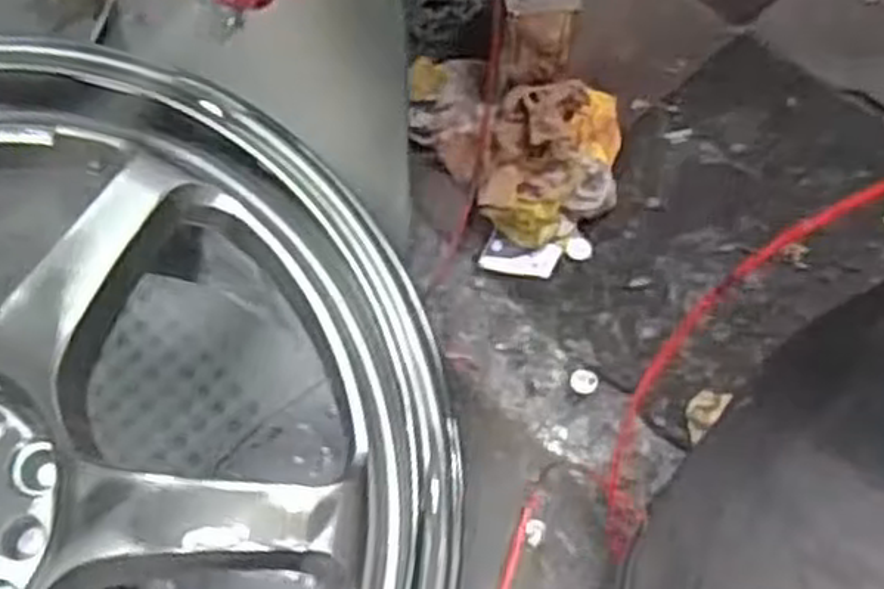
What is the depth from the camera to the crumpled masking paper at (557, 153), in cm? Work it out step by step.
Edge pixels: (549, 82), (549, 244)
Real size parallel to the image plane ~ 25.8 cm
Size in the image = 244 - 82 = 162 px
Focal length ~ 1050 px
Depth = focal length * real size / size in the image = 1050 * 25.8 / 162 = 167.2 cm
